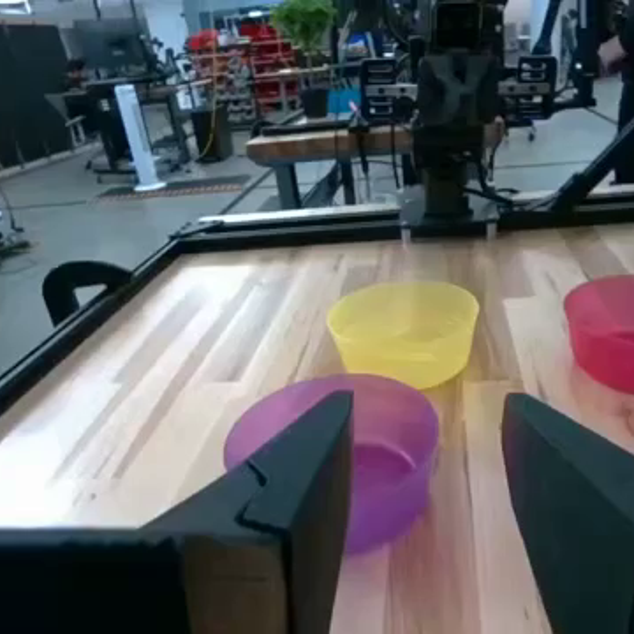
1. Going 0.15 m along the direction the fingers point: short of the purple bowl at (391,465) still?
Yep.
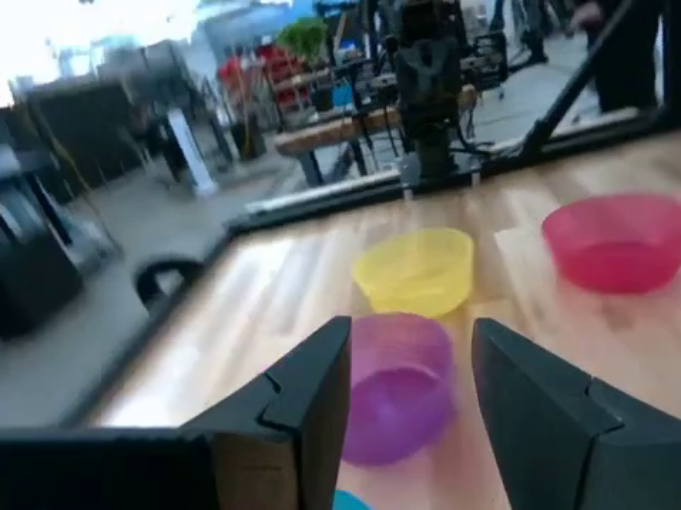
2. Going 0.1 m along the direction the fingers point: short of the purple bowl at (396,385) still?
Yep.
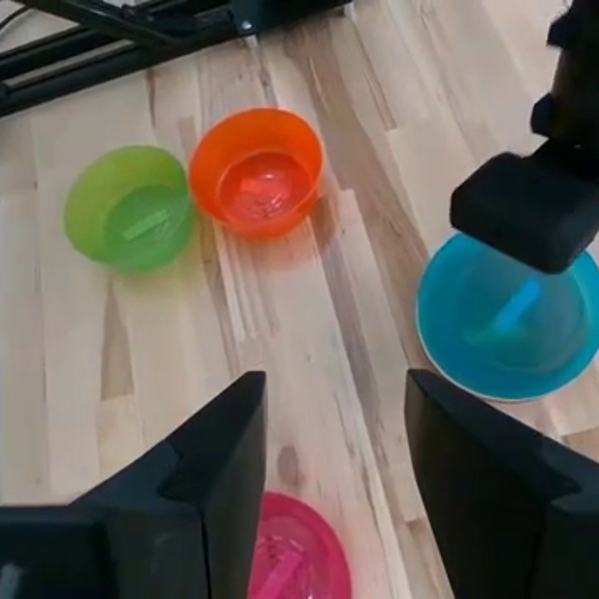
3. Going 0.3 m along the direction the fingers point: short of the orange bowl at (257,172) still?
Yep.
